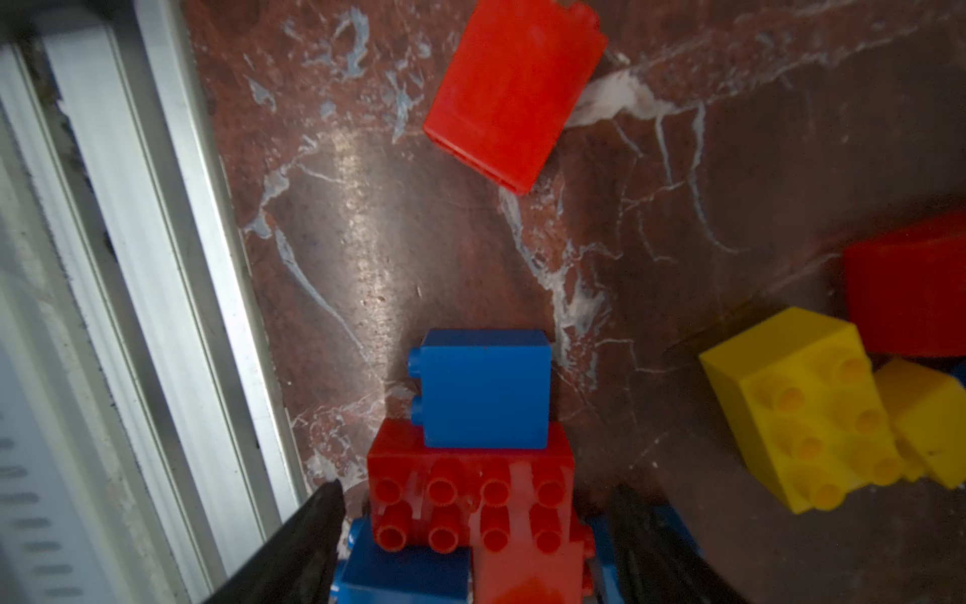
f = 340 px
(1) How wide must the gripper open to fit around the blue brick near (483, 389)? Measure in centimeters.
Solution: 3.9 centimeters
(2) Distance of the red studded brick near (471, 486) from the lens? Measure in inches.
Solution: Roughly 4.1 inches.
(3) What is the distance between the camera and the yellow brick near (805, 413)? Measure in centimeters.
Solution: 9.5 centimeters from the camera.
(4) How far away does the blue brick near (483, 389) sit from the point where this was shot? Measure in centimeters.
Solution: Depth: 10.2 centimeters.
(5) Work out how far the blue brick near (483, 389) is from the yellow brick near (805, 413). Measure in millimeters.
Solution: It comes to 91 millimeters.
